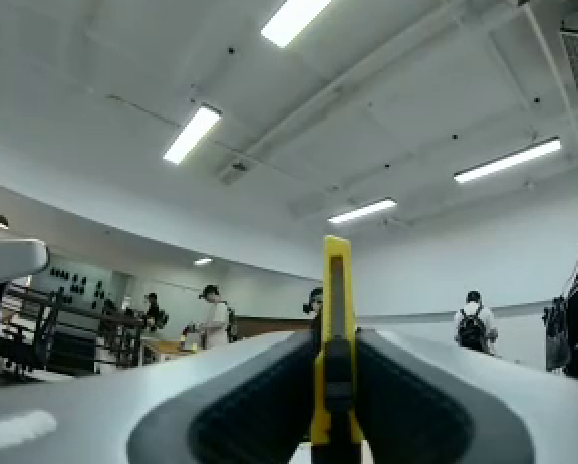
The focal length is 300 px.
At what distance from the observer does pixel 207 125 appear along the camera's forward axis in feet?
8.956

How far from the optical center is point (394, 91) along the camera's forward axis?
287.6cm

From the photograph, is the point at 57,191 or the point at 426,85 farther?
the point at 57,191

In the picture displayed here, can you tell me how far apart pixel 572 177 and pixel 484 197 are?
4.714ft

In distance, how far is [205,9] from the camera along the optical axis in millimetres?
2379

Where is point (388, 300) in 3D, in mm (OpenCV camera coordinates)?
(1839, 1329, 5545)

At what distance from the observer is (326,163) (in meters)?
4.473

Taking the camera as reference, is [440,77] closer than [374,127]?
Yes

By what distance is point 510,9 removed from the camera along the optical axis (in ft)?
5.229

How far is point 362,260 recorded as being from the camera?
6.236m

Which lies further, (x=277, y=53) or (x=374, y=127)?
(x=374, y=127)

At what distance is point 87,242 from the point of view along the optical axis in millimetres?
7002

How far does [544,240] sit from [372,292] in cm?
329.4

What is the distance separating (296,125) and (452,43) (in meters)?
2.108

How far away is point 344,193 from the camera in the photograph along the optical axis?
523.0 centimetres

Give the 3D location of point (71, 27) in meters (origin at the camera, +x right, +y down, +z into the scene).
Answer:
(-2.569, -2.160, 2.631)

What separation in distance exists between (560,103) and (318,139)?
10.169 feet
